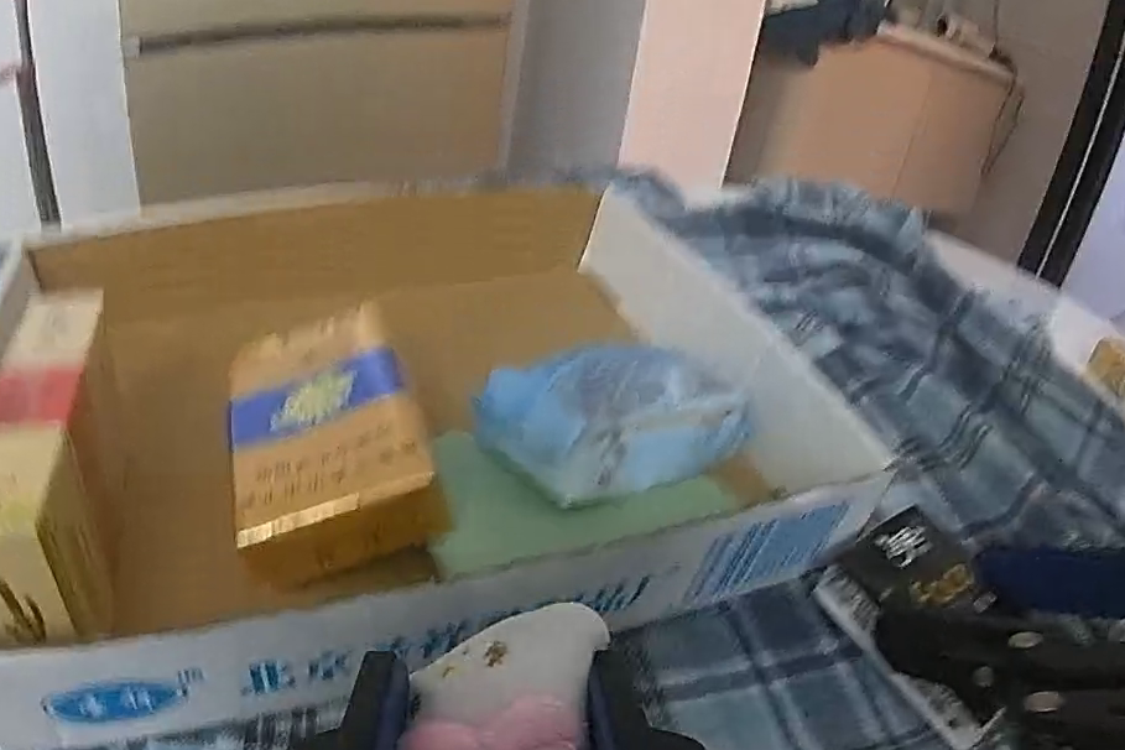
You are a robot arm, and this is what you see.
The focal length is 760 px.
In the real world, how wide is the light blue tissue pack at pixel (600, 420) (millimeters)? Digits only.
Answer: 42
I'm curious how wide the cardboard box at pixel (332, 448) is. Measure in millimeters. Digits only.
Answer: 50
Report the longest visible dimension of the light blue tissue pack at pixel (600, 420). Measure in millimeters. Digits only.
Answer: 78
